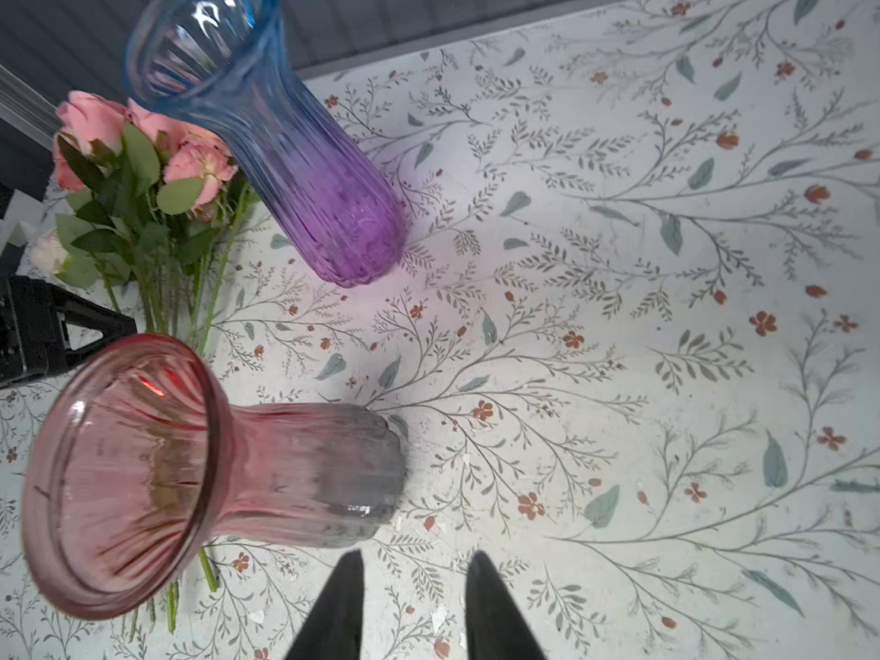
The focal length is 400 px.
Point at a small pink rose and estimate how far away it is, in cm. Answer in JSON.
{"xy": [93, 117], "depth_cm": 37.9}
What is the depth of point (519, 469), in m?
0.31
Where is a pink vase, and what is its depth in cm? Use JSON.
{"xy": [160, 469], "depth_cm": 20.0}
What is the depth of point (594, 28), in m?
0.40
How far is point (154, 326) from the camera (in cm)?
42.5
